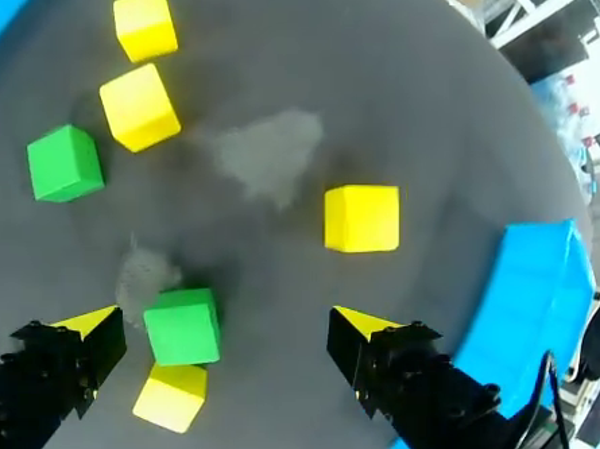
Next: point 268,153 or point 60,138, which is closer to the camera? point 60,138
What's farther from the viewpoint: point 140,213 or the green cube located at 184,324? point 140,213
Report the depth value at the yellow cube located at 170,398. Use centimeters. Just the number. 11
